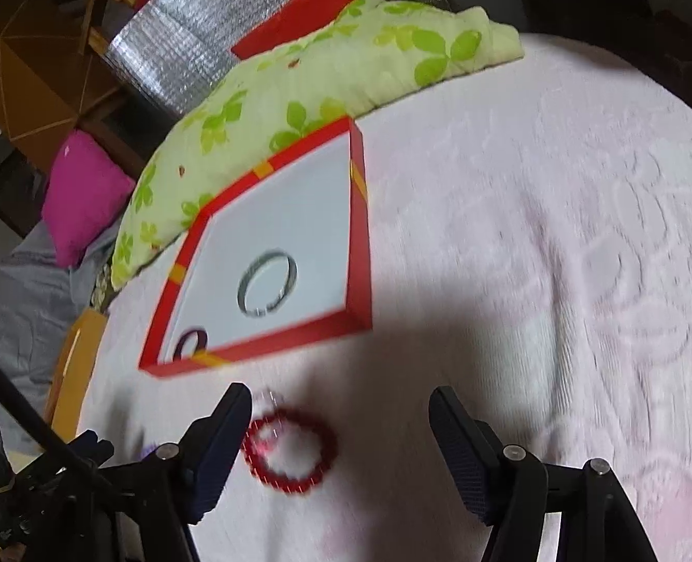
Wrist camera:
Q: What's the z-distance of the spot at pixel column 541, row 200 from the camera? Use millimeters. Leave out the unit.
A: 182
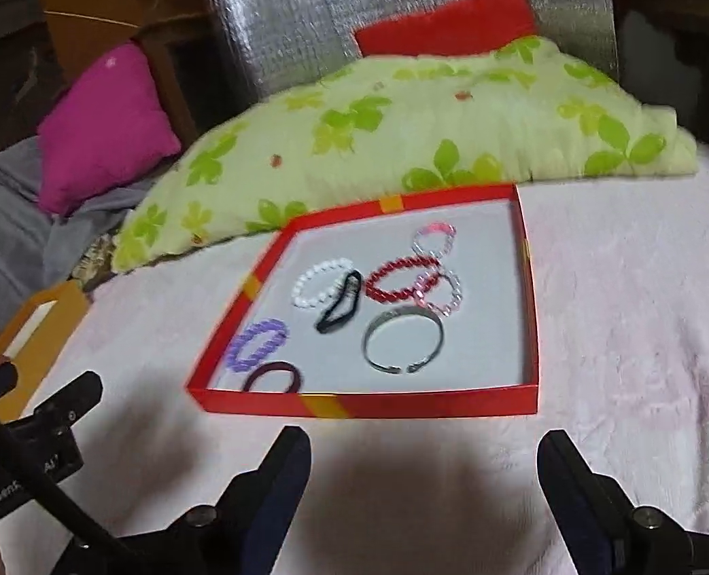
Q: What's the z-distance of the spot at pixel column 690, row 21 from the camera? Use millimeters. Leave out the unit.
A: 425
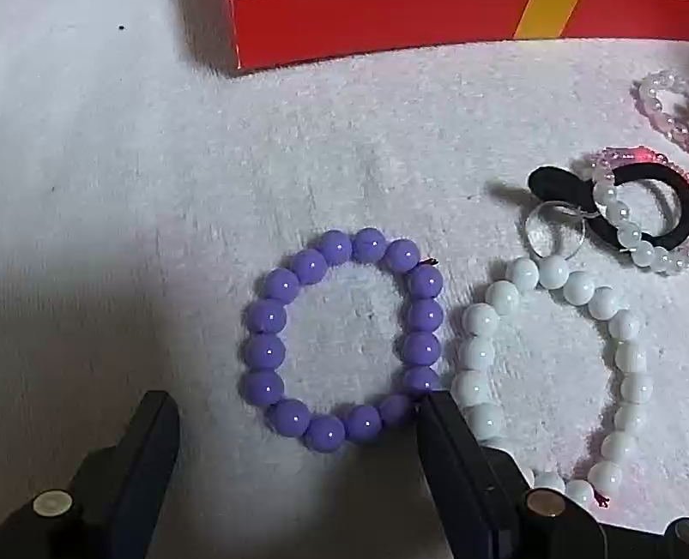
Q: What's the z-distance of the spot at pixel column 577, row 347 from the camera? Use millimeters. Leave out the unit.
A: 138
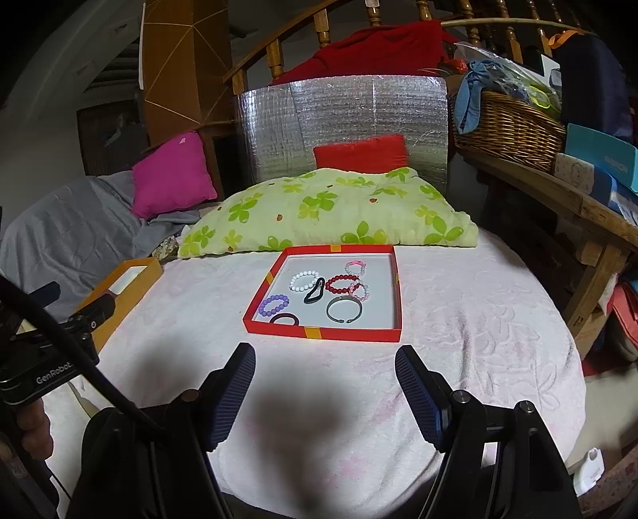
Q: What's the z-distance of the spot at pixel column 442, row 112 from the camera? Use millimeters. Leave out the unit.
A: 774
